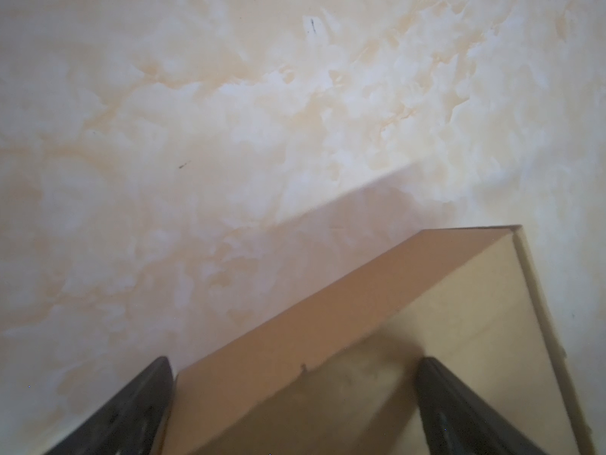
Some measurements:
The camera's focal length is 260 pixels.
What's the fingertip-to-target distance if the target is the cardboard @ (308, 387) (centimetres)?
1.7 centimetres
